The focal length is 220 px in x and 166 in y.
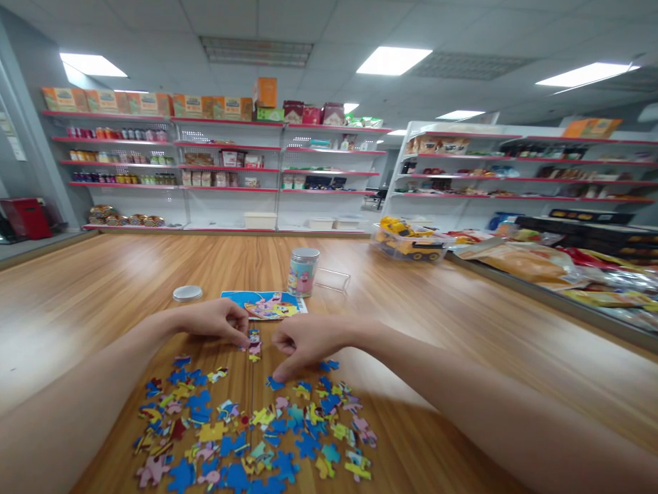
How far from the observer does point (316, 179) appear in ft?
9.069

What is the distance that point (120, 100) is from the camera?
64.36 inches

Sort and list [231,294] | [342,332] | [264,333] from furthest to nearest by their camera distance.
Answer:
[231,294]
[264,333]
[342,332]

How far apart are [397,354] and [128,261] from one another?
65.1cm

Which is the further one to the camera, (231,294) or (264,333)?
(231,294)

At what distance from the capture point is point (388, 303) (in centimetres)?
48.5

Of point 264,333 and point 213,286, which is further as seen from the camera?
point 213,286

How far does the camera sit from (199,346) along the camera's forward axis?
0.280m

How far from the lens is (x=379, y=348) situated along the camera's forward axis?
0.251 m

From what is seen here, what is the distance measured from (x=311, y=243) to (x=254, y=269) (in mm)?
326

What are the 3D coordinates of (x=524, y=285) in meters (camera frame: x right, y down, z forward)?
(0.440, 0.118, 0.655)

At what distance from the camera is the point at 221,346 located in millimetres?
289

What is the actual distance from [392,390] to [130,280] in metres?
0.538

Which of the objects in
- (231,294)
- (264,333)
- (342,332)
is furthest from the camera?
(231,294)

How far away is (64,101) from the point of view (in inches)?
57.04

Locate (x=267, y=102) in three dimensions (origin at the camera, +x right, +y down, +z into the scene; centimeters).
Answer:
(-57.0, -181.0, 200.7)

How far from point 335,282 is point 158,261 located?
0.480 m

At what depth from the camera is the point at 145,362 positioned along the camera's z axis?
0.196m

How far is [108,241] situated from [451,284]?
103.0 cm

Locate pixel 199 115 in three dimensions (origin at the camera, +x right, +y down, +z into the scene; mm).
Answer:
(-1272, -1760, 1968)

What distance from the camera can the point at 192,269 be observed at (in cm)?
50.0

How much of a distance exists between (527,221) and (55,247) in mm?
1620

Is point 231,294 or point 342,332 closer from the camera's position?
point 342,332
